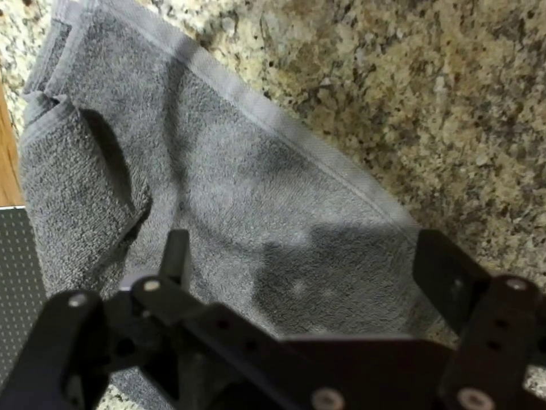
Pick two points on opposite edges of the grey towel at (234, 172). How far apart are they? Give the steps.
Actual span ≈ 27.2 cm
Endpoints: (20, 135), (397, 201)
Span in pixels = √((397 − 20)² + (201 − 135)²) = 383 px
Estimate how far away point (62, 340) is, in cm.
9.2
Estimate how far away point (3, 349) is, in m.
1.415
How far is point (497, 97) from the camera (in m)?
0.327
